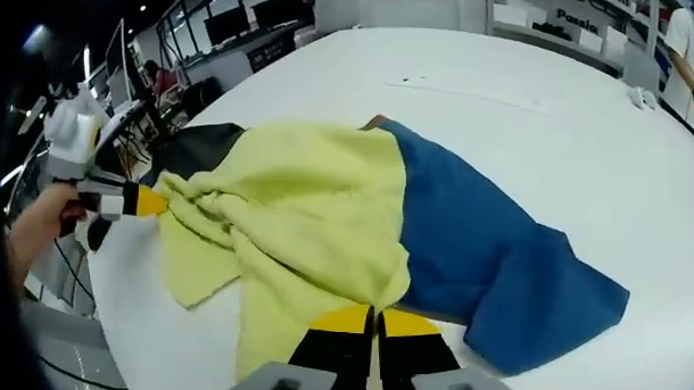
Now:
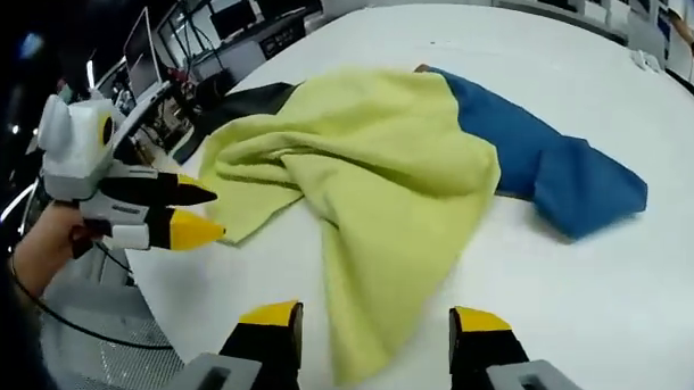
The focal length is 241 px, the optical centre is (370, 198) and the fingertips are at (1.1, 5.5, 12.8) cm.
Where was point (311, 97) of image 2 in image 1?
[251, 151]
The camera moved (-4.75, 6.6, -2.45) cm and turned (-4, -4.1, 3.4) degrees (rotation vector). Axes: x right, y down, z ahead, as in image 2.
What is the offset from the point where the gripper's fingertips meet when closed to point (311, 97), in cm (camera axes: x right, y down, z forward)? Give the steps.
Same point in image 1: (251, 151)
Lens distortion: too large to triangulate
Depth by eye: about 28.3 cm
Right of the camera: about -7.7 cm
Down from the camera: about -13.1 cm
Offset = (right, down, depth) - fingertips = (-7.7, -13.1, 28.3) - (1.1, 5.5, 12.8) = (-8.8, -18.6, 15.5) cm
Between the fingers? no
